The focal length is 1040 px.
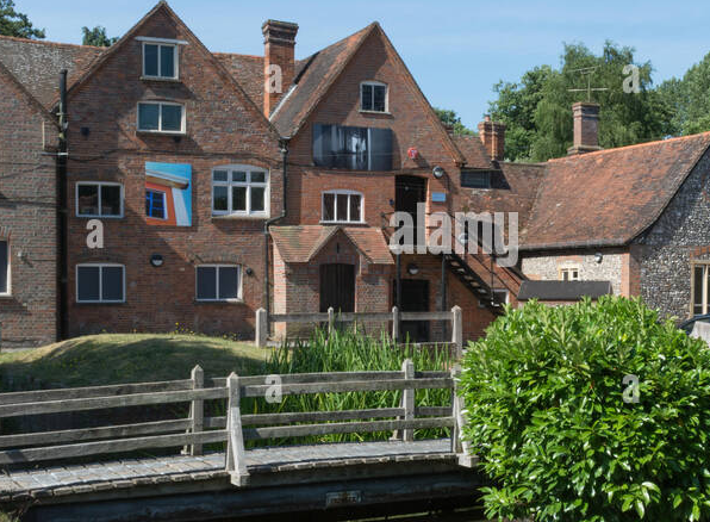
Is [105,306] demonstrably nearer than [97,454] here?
No

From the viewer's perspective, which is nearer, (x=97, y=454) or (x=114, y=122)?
(x=97, y=454)

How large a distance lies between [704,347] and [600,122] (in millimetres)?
54956

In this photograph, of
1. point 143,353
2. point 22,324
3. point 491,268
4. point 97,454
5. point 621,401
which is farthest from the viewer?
point 491,268

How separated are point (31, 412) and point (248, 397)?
4031mm

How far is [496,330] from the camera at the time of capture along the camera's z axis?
514 inches

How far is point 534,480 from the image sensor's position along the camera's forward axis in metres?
11.4

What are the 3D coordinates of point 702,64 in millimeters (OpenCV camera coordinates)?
(26581, -15027, 78161)

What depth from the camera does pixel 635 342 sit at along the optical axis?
1146 centimetres

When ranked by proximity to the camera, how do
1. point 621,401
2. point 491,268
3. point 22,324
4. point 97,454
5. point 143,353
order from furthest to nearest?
1. point 491,268
2. point 22,324
3. point 143,353
4. point 97,454
5. point 621,401

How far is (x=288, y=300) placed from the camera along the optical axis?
1368 inches

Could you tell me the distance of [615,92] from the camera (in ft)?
217

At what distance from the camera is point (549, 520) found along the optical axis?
11.5m

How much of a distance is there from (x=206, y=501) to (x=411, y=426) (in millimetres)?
3038

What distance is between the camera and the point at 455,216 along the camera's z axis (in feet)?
129

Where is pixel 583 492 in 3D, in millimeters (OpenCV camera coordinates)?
(2439, 2480, 10915)

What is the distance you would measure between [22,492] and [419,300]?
2678 cm

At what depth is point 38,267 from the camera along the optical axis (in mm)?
32317

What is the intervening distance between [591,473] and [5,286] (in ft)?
81.5

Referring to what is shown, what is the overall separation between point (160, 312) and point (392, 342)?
55.7 feet

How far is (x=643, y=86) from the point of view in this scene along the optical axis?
2703 inches

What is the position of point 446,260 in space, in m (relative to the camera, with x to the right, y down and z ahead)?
(3.40, -0.02, 38.49)

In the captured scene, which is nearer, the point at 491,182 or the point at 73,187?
the point at 73,187
